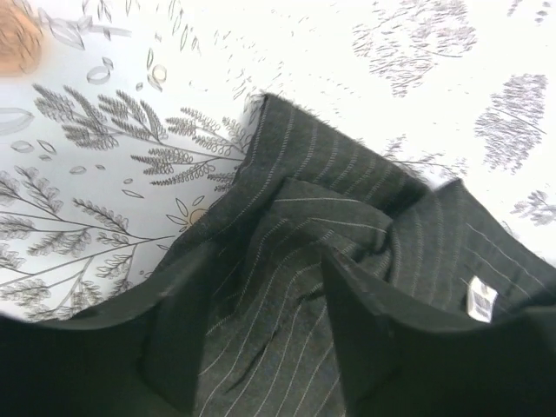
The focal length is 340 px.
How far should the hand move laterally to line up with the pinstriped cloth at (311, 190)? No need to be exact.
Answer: 0.02 m to the right
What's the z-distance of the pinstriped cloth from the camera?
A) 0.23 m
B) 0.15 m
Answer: B
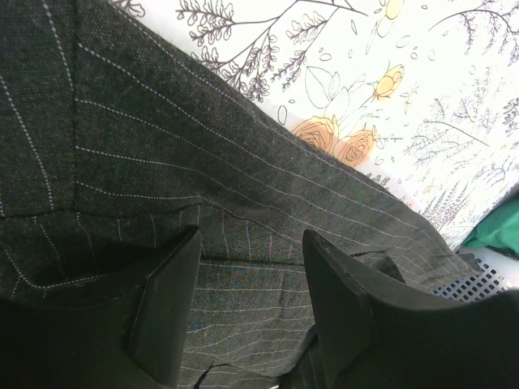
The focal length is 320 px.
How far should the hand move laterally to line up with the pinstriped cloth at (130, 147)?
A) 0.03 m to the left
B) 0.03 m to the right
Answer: A
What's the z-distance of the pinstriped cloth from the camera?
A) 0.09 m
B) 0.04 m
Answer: A
